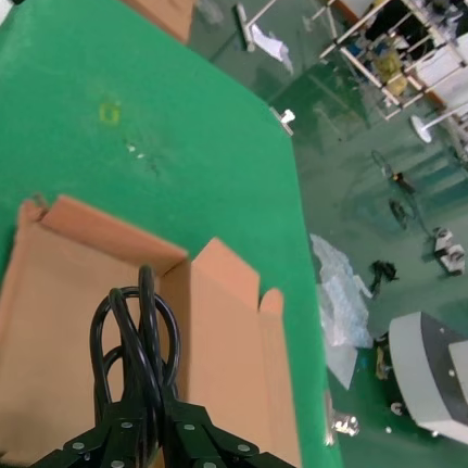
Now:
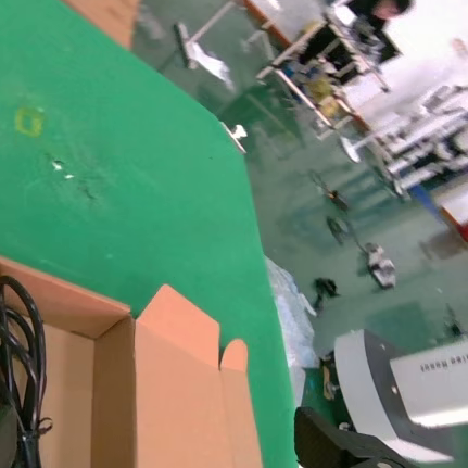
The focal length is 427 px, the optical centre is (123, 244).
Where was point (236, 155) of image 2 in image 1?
[283, 138]
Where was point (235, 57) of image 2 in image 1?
[296, 36]
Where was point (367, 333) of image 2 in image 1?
[425, 316]
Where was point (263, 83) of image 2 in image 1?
[326, 61]
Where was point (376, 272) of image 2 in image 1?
[443, 257]
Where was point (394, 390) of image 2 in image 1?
[451, 373]
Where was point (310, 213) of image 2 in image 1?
[372, 197]
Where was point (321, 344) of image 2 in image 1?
[376, 326]
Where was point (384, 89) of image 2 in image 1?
[462, 64]
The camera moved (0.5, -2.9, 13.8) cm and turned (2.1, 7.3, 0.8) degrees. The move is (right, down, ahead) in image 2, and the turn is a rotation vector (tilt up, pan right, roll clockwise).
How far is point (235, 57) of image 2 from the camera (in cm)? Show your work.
Match in image 1: (296, 36)
Lens distortion: small
With the camera's turn undone = (296, 36) rotated by (-2.1, -7.3, -0.8) degrees = (231, 61)
Shift in x = 231 − 235 = -4 px, too small to triangulate
Depth ≈ 385.4 cm
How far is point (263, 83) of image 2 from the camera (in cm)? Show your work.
Match in image 1: (326, 61)
Lens distortion: small
With the camera's turn undone = (326, 61) rotated by (-2.1, -7.3, -0.8) degrees = (258, 85)
Shift in x = 258 − 263 = -5 px, too small to triangulate
Depth ≈ 402.7 cm
